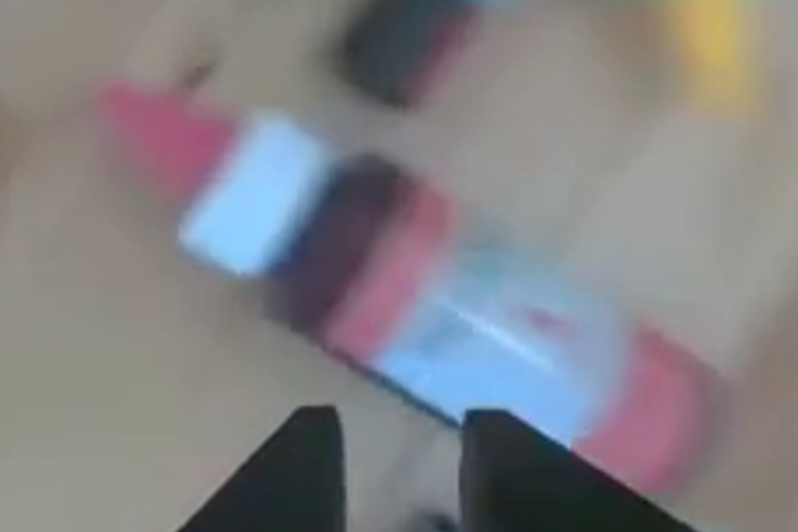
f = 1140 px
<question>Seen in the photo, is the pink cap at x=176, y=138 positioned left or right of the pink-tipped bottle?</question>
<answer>left</answer>
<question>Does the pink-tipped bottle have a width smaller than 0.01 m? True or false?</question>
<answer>false</answer>
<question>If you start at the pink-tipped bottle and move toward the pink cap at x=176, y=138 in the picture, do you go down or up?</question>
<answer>up</answer>
